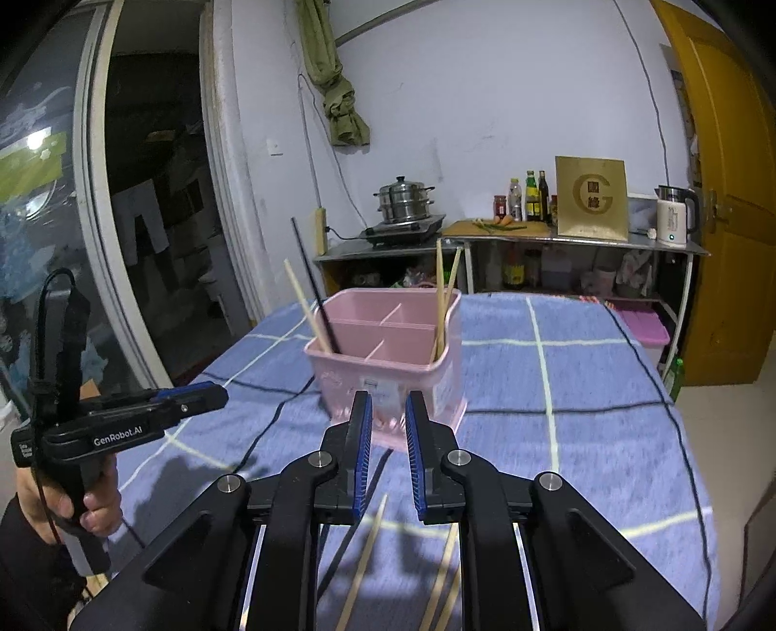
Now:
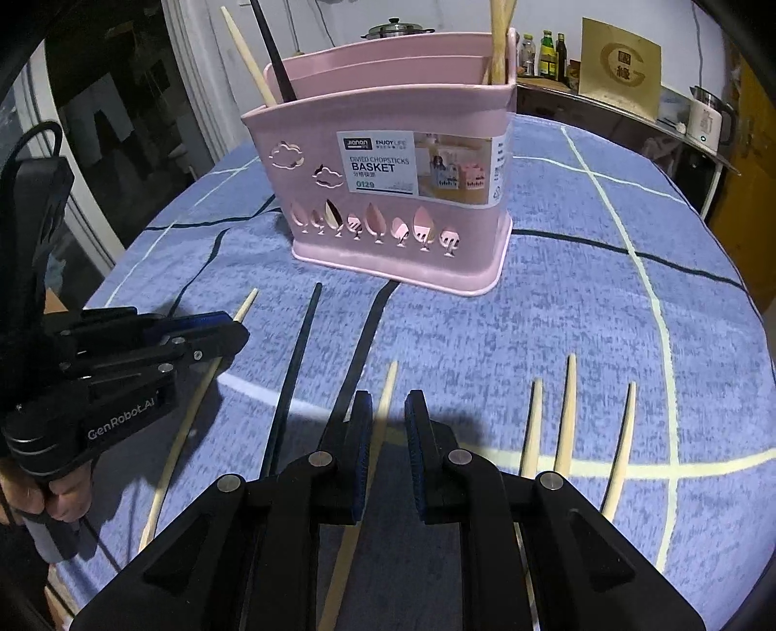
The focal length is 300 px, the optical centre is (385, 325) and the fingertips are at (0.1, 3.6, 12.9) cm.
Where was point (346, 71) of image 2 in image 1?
[363, 323]
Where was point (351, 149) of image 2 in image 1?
[367, 385]
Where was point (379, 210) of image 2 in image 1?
[382, 412]
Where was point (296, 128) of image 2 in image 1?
[337, 368]
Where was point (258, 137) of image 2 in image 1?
[315, 363]
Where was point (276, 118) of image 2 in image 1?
[326, 360]
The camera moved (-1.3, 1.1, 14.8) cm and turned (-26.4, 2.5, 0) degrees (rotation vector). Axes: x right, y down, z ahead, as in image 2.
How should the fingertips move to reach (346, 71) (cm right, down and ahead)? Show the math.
Match in image 1: (363, 323)
Lens distortion: too large to triangulate
Depth ~ 12.4 cm
Right of the camera ~ -2.3 cm
Down from the camera ~ -14.6 cm
Offset = (right, down, depth) - fingertips = (-2.3, -14.6, 12.4) - (0.1, 3.6, 12.9) = (-2.4, -18.2, -0.5) cm
Between the fingers? no
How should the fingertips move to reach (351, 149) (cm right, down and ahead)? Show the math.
Match in image 1: (367, 385)
Lens distortion: too large to triangulate
Depth ~ 12.2 cm
Right of the camera ~ -1.6 cm
Down from the camera ~ -8.2 cm
Offset = (right, down, depth) - fingertips = (-1.6, -8.2, 12.2) - (0.1, 3.6, 12.9) = (-1.7, -11.8, -0.7) cm
Between the fingers? no
